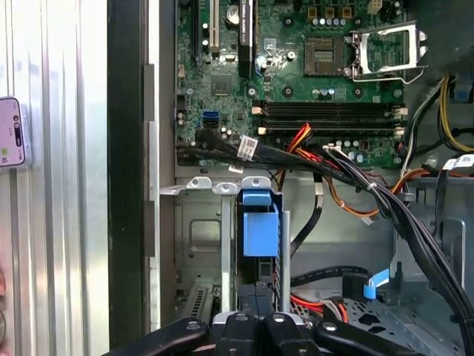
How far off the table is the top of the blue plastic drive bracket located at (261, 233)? ~6.3 inches
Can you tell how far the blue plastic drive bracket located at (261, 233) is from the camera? ~6.9 inches
